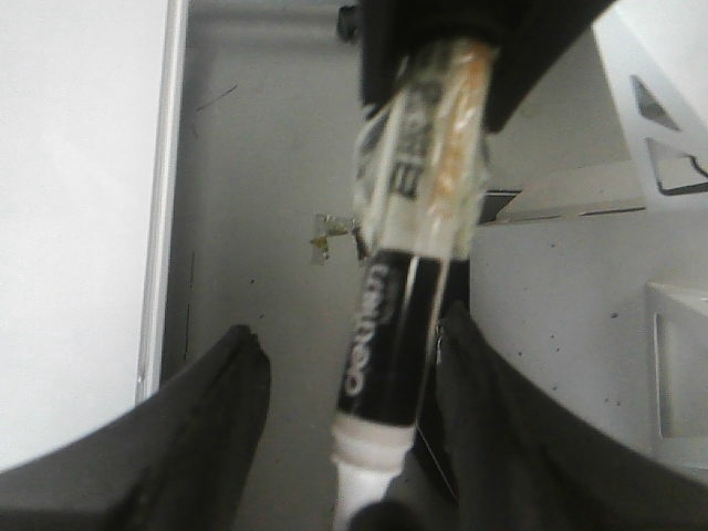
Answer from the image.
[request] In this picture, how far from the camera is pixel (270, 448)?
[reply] approximately 1.005 m
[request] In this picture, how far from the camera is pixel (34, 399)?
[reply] approximately 0.299 m
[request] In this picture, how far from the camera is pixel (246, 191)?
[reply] approximately 1.063 m
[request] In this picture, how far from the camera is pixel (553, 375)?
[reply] approximately 0.632 m
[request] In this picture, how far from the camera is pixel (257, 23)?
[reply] approximately 1.108 m
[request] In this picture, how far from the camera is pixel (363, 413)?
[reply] approximately 0.089 m
